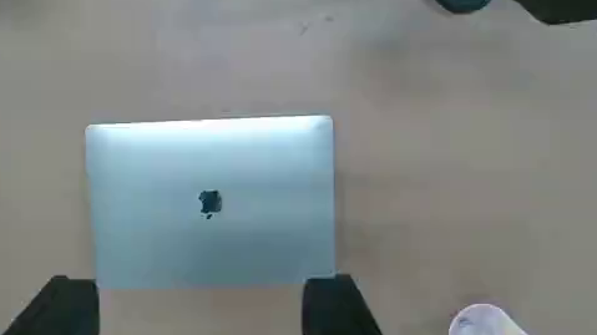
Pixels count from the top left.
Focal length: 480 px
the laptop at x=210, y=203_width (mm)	213
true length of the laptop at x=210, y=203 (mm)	301
